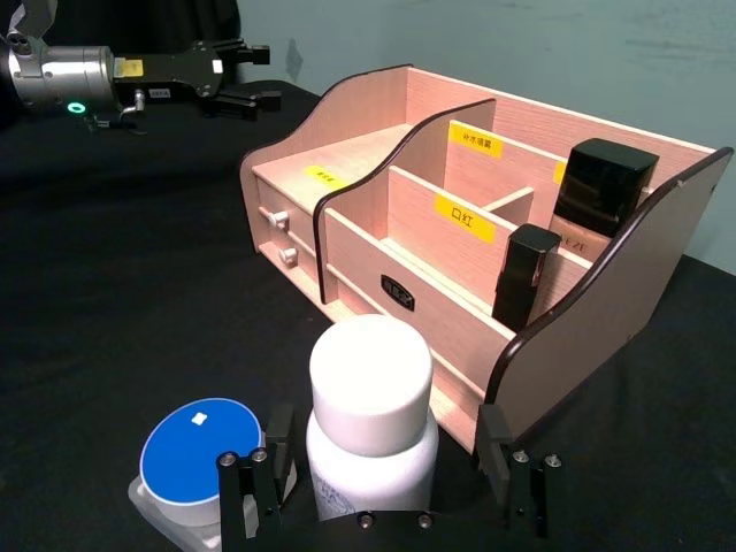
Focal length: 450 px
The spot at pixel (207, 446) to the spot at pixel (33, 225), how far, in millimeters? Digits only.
409

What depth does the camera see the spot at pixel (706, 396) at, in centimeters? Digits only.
28.4

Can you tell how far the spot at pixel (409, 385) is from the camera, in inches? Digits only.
4.8

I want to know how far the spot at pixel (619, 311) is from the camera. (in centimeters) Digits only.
26.8

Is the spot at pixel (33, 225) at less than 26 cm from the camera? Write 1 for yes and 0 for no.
0

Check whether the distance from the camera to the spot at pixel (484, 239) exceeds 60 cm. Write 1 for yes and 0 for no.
0

